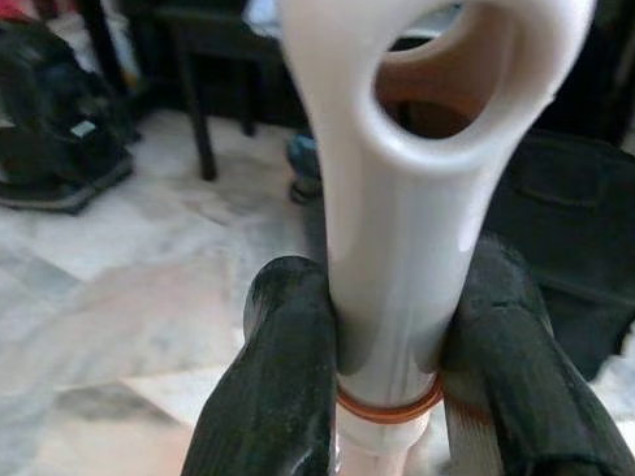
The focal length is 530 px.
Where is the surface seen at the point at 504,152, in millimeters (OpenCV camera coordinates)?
(22, -10, 62)

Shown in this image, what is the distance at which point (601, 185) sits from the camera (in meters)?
0.97

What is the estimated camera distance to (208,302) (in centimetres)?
108.4

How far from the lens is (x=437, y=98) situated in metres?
0.07

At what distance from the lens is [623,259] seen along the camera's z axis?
82.9 cm

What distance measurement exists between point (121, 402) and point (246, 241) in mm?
443

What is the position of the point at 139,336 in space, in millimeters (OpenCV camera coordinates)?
(-336, 187, 1023)

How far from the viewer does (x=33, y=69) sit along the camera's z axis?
1136 millimetres

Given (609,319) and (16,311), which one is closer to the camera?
(609,319)

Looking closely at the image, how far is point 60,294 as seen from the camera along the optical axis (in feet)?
3.64

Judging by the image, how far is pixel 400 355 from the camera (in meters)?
0.08

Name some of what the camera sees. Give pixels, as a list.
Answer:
- white brush handle (428, 143)

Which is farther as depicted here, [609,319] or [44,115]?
[44,115]

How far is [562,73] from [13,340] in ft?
3.78

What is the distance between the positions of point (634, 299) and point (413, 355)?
83.1cm

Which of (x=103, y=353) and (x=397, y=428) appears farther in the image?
(x=103, y=353)

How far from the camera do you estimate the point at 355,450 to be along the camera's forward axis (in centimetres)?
11.6
